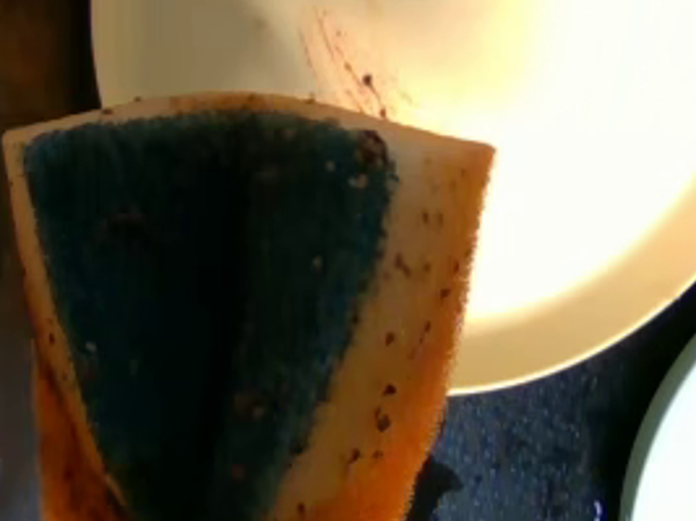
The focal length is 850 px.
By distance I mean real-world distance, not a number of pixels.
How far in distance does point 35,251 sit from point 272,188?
0.083 ft

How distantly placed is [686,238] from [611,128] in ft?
0.123

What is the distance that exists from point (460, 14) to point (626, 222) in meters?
0.072

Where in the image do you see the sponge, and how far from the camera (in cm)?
(243, 319), 7.9 cm

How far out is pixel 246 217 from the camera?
3.15 inches

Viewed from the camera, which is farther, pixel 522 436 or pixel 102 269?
pixel 522 436

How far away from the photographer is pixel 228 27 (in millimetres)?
207

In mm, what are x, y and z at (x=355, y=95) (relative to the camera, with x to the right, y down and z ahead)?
(1, -42, 219)

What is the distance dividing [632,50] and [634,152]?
26mm

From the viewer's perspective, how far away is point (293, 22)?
0.212 m

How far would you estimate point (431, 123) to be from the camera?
0.737ft

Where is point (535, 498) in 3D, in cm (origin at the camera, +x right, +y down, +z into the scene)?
(5.2, 6.9, 25.6)

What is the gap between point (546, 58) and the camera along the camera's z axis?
228 millimetres

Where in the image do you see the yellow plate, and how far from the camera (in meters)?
[580,32], 0.229 meters

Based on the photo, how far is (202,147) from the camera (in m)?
0.081

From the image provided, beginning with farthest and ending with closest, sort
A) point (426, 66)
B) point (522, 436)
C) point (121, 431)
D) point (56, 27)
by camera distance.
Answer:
point (522, 436)
point (426, 66)
point (56, 27)
point (121, 431)

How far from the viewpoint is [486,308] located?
23.8cm

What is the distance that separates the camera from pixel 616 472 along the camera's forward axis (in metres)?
0.261

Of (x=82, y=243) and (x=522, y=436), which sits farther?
(x=522, y=436)
